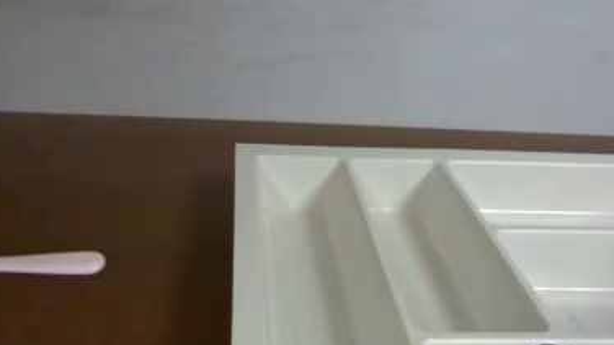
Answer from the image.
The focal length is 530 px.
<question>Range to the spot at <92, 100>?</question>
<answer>Roughly 59.3cm.</answer>
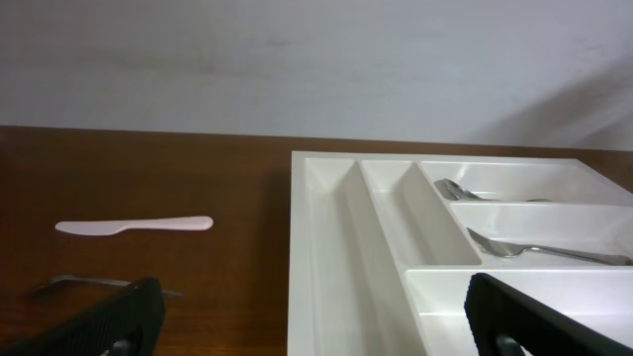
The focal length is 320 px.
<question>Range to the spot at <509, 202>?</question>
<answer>Roughly 37.8cm.</answer>
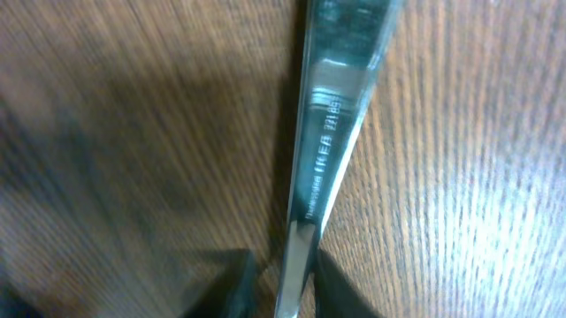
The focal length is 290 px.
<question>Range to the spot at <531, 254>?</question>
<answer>Roughly 9.3cm.</answer>
